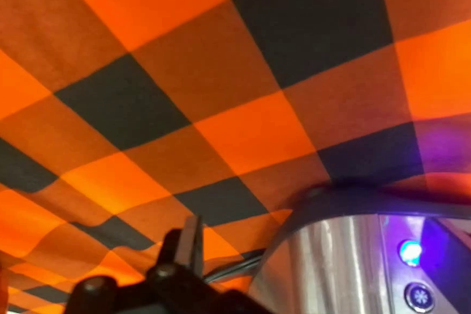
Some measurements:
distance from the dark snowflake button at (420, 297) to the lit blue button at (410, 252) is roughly 2 cm
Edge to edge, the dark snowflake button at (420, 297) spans 1 cm.
